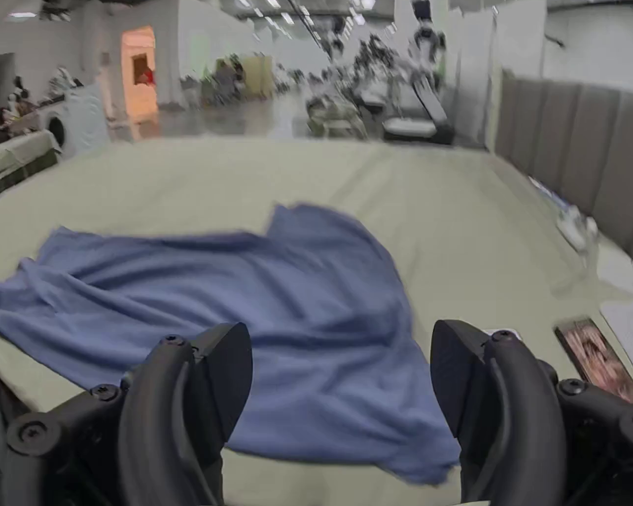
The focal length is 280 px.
Point (289,425) from point (410,144), distance?
A) 3.71 m
B) 5.40 m
C) 2.55 m
C) 2.55 m
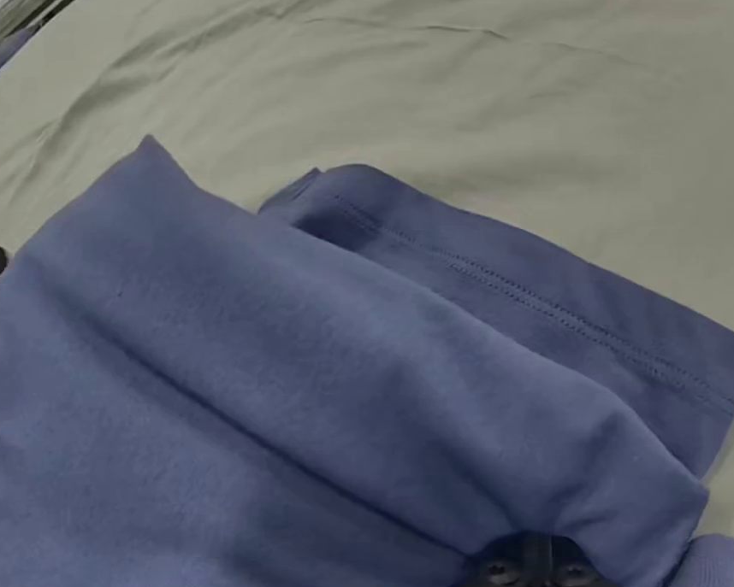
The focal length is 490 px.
Point (257,344) from point (626,254), distance?
A) 0.10 m
B) 0.06 m
C) 0.16 m
D) 0.26 m
A) 0.10 m
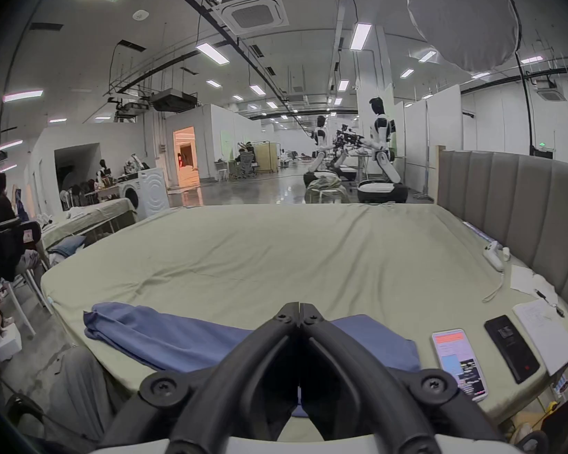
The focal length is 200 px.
Point (425,318) from point (312,261), distance?
A) 0.33 m
B) 0.48 m
A) 0.33 m
